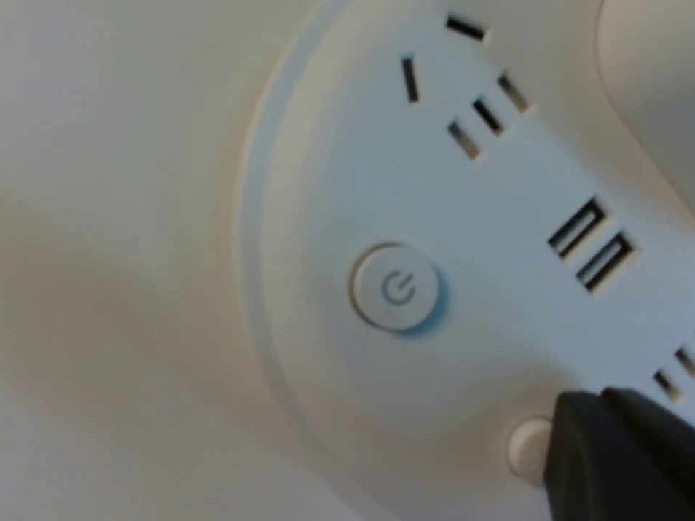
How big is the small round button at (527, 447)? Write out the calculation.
Real size ~ 1.1 cm
Endpoints: (522, 479), (532, 417)
Size in the image = sqrt((532 - 522)**2 + (479 - 417)**2) = 63 px
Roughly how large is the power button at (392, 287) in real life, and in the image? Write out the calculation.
Real size ~ 1.6 cm
Endpoints: (356, 269), (435, 308)
Size in the image = sqrt((435 - 356)**2 + (308 - 269)**2) = 88 px
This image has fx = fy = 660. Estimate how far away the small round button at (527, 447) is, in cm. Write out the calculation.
Distance from the camera = focal length * real size / size in the image = 660 * 1.1 / 63 = 11.5 cm
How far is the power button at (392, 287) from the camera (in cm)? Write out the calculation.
Distance from the camera = focal length * real size / size in the image = 660 * 1.6 / 88 = 12.0 cm
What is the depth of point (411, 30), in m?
0.11
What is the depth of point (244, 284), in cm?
11.4
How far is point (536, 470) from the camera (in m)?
0.12
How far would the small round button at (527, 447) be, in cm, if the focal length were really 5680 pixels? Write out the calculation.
Distance from the camera = focal length * real size / size in the image = 5680 * 1.1 / 63 = 99.2 cm
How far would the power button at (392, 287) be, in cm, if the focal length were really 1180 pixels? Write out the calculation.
Distance from the camera = focal length * real size / size in the image = 1180 * 1.6 / 88 = 21.5 cm
